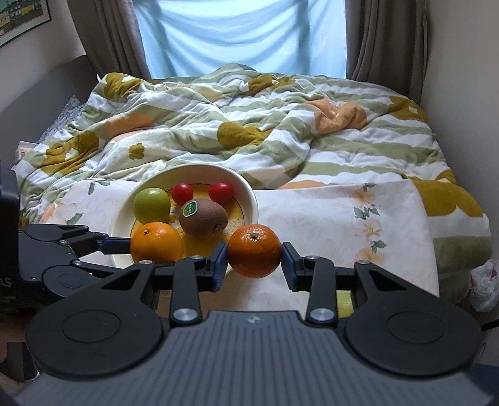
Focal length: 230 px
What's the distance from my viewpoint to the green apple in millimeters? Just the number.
271

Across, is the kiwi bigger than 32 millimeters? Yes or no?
yes

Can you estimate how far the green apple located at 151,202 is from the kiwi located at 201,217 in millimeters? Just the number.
75

